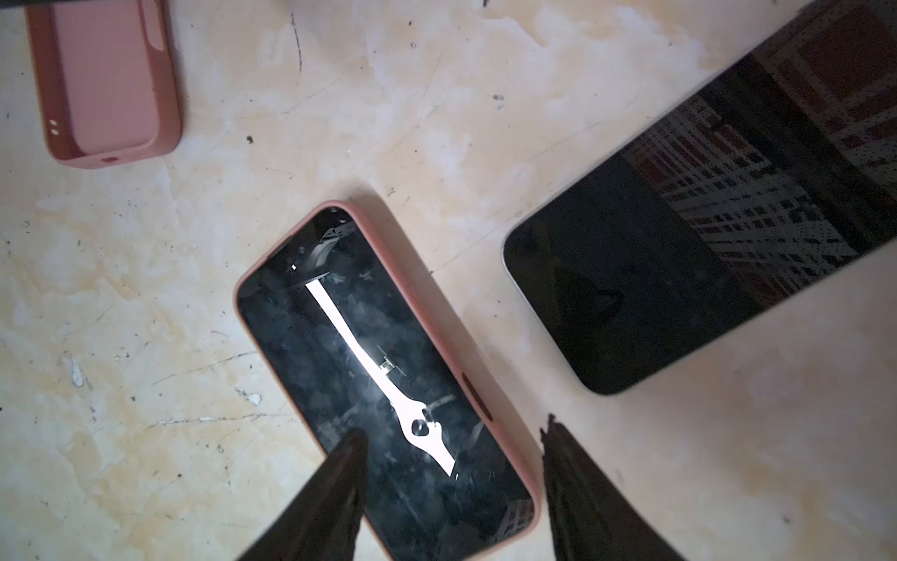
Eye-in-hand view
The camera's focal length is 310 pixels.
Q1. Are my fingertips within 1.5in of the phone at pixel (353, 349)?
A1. no

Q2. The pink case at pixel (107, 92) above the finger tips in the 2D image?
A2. yes

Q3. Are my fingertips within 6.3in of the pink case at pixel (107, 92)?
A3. no

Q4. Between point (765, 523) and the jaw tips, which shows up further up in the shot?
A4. the jaw tips

